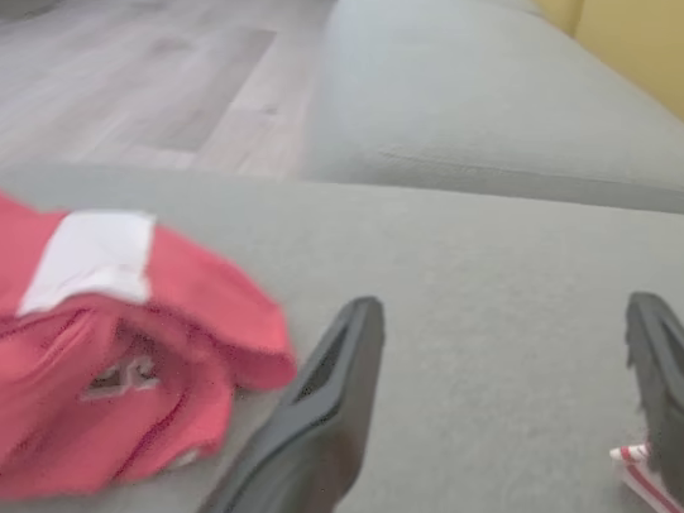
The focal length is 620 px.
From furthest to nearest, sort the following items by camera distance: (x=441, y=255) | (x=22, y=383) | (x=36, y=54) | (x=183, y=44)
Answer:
(x=183, y=44) → (x=36, y=54) → (x=441, y=255) → (x=22, y=383)

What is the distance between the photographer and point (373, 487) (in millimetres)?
237

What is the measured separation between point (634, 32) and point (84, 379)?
4.373 ft

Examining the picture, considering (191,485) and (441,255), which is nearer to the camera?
(191,485)

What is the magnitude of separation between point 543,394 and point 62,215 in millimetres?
235

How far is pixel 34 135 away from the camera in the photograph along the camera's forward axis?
141.9 centimetres

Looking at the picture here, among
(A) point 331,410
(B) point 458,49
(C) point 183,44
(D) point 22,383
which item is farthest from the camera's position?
(C) point 183,44

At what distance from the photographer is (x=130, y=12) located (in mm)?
2425

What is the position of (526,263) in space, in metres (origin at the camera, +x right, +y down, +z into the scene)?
(0.116, 0.004, 0.379)

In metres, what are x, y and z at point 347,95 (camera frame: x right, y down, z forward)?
(0.009, -0.201, 0.794)

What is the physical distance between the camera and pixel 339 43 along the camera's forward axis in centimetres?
107.0

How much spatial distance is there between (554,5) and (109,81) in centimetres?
125.2

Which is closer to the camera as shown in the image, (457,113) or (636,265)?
(636,265)

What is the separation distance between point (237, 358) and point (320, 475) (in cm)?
19.5

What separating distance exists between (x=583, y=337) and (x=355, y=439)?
0.859ft

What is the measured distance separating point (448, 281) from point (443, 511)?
0.508ft

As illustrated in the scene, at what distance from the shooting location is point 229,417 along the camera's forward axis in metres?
0.263

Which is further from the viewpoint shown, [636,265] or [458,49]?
[458,49]

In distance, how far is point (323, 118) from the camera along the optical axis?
0.827m

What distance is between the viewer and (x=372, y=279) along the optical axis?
0.354 metres

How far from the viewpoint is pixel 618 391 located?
0.921 feet

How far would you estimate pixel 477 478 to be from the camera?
0.239m

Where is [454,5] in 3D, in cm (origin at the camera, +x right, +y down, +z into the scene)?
(24.5, -55.5, 134.6)
